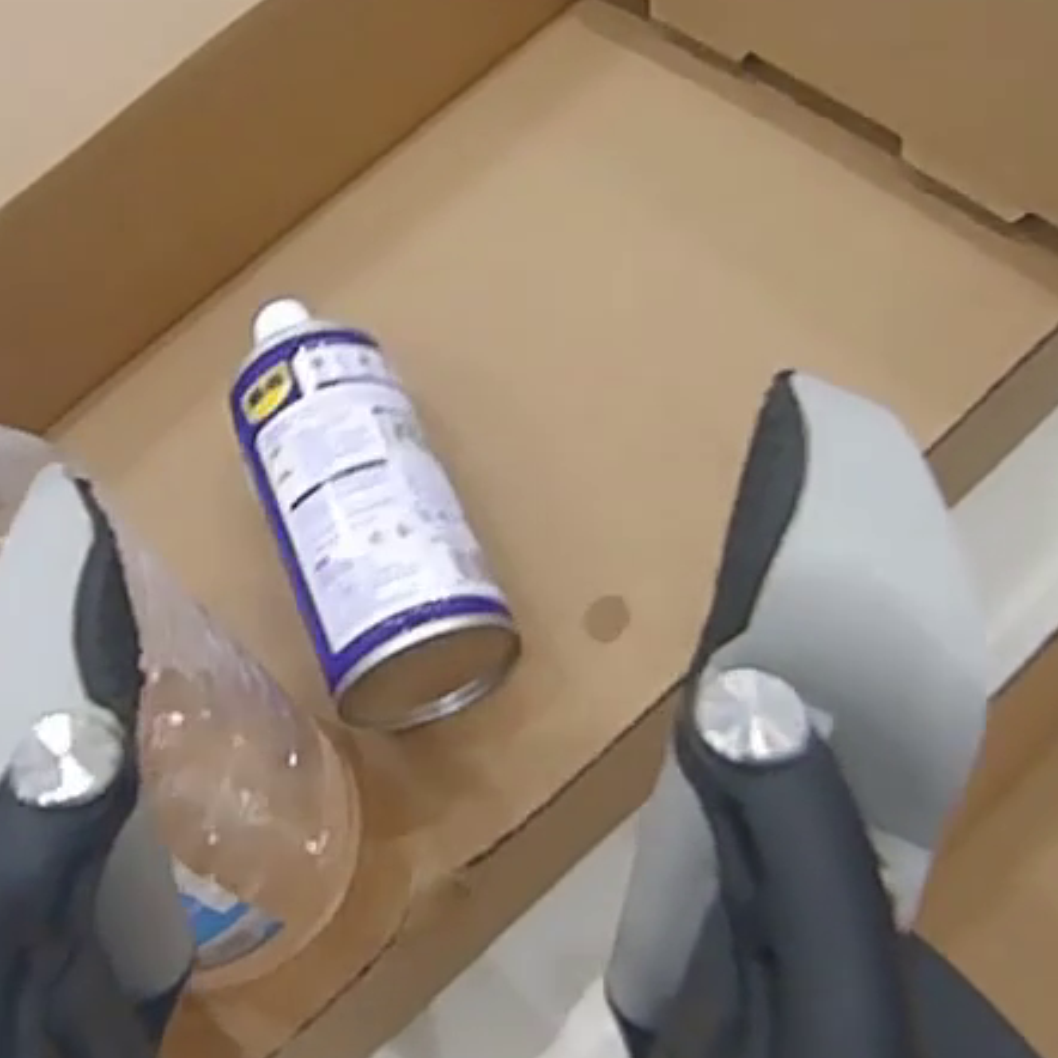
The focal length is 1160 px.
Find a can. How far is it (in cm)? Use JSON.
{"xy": [396, 594], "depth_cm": 24.5}
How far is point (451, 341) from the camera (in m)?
0.33
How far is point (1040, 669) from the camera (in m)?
0.19
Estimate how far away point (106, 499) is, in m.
0.33
